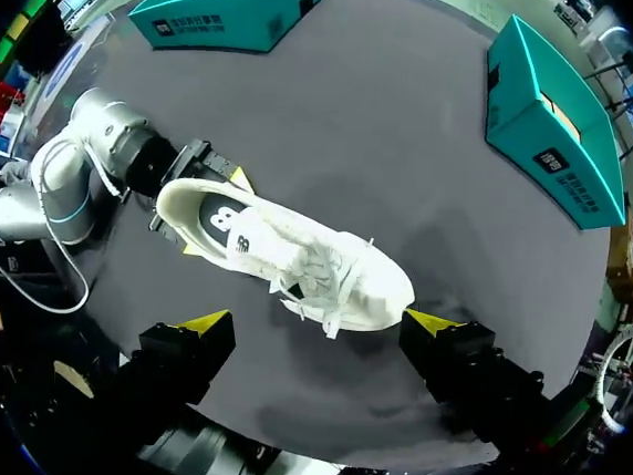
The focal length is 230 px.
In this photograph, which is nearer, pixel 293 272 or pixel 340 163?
pixel 293 272

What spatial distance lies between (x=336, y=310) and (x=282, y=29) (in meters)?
0.457

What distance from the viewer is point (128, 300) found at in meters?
0.300

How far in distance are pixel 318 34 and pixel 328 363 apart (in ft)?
1.774

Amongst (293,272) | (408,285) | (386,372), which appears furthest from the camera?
(386,372)

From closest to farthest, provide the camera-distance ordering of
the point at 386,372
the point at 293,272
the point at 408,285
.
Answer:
the point at 293,272 < the point at 408,285 < the point at 386,372

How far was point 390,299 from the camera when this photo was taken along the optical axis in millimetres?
228

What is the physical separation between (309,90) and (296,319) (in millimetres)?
328

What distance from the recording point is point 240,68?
313 mm

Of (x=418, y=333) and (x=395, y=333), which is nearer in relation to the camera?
(x=418, y=333)

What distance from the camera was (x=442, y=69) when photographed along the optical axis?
0.972ft

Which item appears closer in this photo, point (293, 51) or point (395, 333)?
point (395, 333)

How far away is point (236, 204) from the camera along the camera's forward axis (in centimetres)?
25.4

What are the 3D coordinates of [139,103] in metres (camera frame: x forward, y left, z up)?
(0.322, 0.367, 0.273)

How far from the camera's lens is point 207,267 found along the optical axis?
11.69 inches

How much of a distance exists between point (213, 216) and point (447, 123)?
0.361 metres

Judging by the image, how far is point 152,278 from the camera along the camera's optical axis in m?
0.300

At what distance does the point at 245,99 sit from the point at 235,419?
0.516 meters

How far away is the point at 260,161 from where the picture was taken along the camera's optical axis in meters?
0.301

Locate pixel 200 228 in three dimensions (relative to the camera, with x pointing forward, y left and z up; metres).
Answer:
(0.254, 0.137, 0.010)

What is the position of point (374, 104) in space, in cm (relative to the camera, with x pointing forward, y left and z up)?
(29.8, -8.6, 19.5)

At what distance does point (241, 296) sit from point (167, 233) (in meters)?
0.127

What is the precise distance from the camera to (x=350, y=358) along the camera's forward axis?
28.3 centimetres
